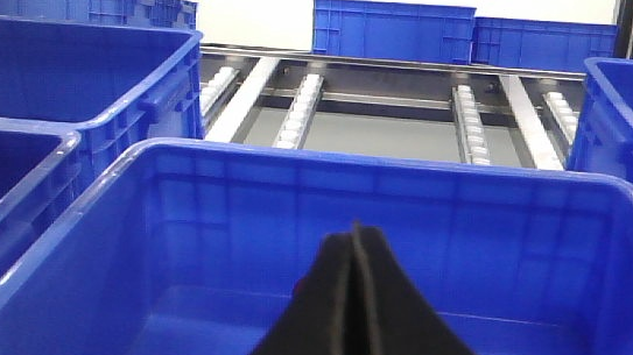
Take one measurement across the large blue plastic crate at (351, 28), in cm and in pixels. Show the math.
True size: about 39.6 cm
Opposite edges: (314, 26), (471, 36)
Size in the image = sqrt((471 - 314)^2 + (36 - 26)^2) = 157 px
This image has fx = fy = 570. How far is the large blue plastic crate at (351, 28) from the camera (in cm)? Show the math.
Depth = focal length * true size / size in the image = 570 * 39.6 / 157 = 143.8 cm
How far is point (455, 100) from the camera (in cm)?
105.7
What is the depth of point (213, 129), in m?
0.852
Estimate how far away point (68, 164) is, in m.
0.480
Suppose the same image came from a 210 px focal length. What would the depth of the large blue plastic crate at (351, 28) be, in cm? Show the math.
Depth = focal length * true size / size in the image = 210 * 39.6 / 157 = 53.0 cm
